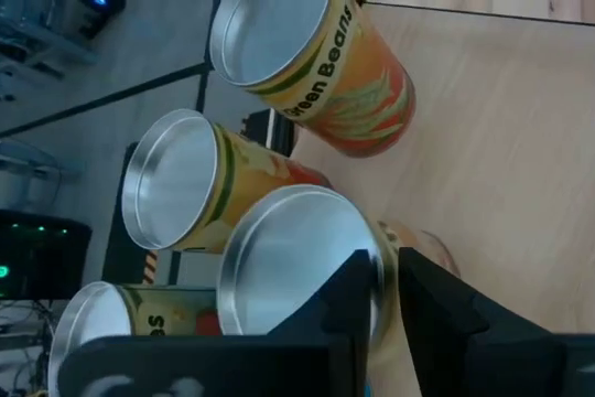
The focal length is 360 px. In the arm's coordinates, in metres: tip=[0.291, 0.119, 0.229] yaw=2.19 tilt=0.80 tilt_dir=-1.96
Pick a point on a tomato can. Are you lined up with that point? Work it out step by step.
Tomato can: at (111, 310)
Spot straight below the gripper: (456, 285)
Gap right in the picture ≈ -0.138 m
Gap up in the picture ≈ -0.013 m
Picture right, in the arm's axes = (cos(yaw), sin(yaw)) = (cos(2.19), sin(2.19)) = (-0.580, 0.814)
Picture up, in the arm's axes = (-sin(yaw), cos(yaw)) = (-0.814, -0.580)
Move = gap right * picture right + gap up * picture up = -0.138 * (-0.580, 0.814) + (-0.013) * (-0.814, -0.580) = (0.091, -0.105) m
Target = tip + move = (0.291, 0.119) + (0.091, -0.105) = (0.382, 0.014) m
Length of the move = sqrt(0.091^2 + (-0.105)^2) = 0.139 m
Lined up (within 0.02 m)? 0.139 >= 0.02, so no
